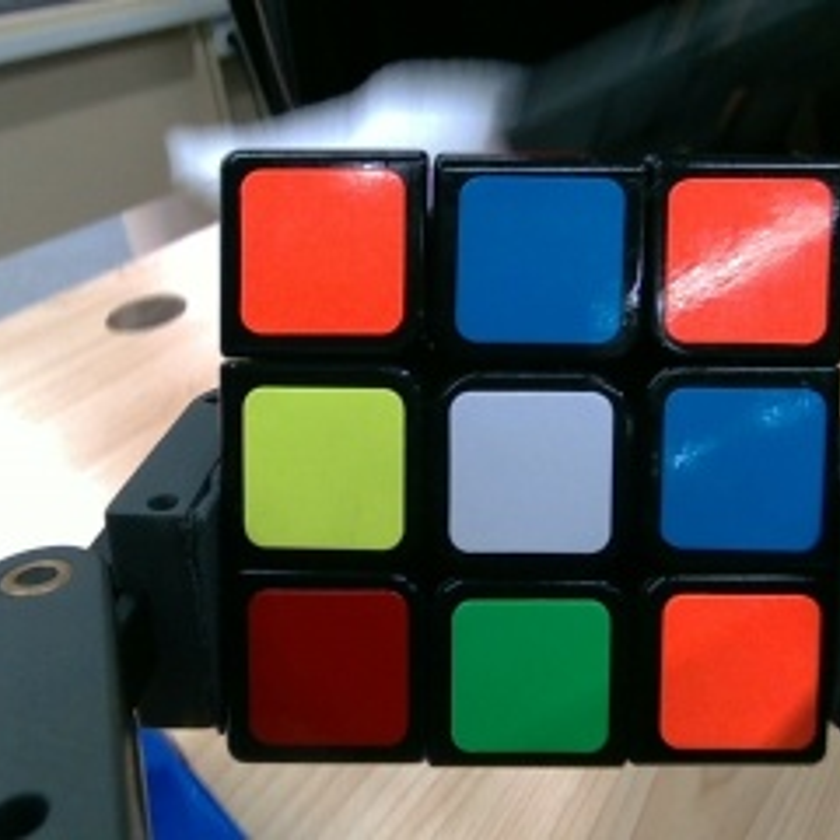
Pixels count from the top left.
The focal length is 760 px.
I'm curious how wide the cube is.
58 mm
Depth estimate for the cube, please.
73 mm
